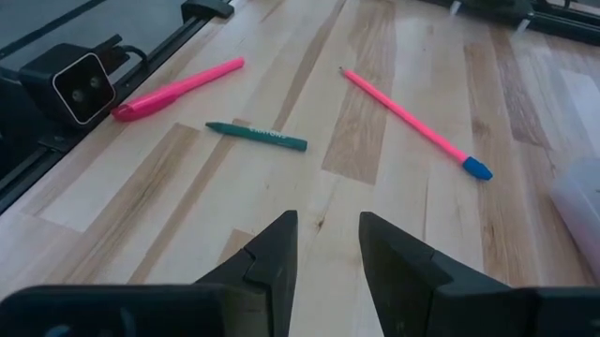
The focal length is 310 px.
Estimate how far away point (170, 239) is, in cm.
20.0
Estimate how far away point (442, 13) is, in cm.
47.7
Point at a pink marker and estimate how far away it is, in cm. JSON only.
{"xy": [146, 104], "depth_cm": 25.9}
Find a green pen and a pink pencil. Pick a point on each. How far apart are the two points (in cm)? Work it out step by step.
Green pen: pixel (265, 136), depth ≈ 26.1 cm
Pink pencil: pixel (473, 167), depth ≈ 26.9 cm
Difference across the image ≈ 18.6 cm
Depth difference = 26.9 - 26.1 = 0.8 cm
Straight-line distance = √(difference across the image² + depth difference²) = √(18.6² + 0.8²) = 18.6 cm
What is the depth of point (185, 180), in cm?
22.9
